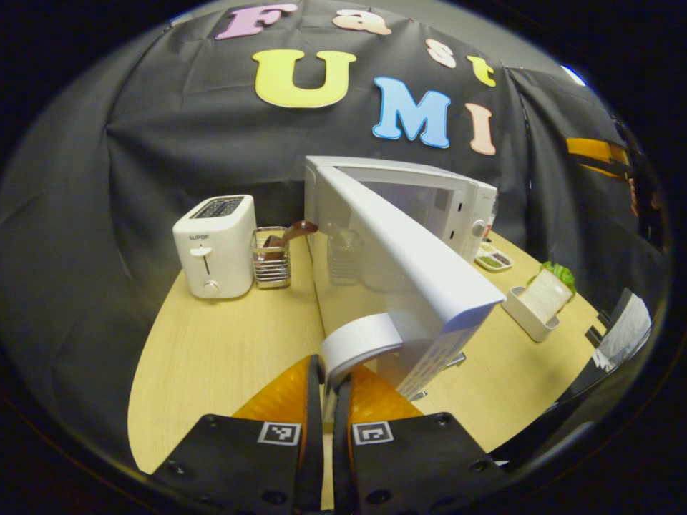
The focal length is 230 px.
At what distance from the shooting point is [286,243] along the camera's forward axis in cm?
41.5

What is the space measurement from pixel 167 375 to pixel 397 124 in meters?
1.009

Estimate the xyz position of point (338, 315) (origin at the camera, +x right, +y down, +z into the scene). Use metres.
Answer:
(-0.005, 0.073, 0.246)

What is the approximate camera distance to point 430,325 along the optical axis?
8.7 cm

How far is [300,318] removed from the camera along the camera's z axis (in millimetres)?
389

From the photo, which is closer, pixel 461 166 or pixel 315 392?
pixel 315 392

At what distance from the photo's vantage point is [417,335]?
9.6 cm

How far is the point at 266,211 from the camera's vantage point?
670 mm

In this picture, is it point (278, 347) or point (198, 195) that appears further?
point (198, 195)

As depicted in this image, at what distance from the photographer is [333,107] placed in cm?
59.3

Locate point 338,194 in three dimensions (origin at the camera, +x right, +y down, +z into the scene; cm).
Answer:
(-0.5, -7.0, 21.6)

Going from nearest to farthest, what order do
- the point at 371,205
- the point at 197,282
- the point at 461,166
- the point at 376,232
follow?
the point at 376,232 → the point at 371,205 → the point at 197,282 → the point at 461,166

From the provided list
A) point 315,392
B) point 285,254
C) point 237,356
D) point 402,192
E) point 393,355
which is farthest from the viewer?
point 402,192

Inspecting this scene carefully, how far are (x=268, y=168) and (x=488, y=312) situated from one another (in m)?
0.684

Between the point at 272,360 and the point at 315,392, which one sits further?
the point at 272,360

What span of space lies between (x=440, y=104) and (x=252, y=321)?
42.69 inches

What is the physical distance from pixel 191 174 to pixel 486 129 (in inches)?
49.52

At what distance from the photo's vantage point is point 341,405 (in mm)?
82

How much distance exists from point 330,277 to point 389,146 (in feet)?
2.272

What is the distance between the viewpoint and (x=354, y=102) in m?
0.608

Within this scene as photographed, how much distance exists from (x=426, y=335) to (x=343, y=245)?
0.137m

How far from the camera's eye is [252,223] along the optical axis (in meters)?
0.464

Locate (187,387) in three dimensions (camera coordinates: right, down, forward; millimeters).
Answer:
(-211, 204, 210)
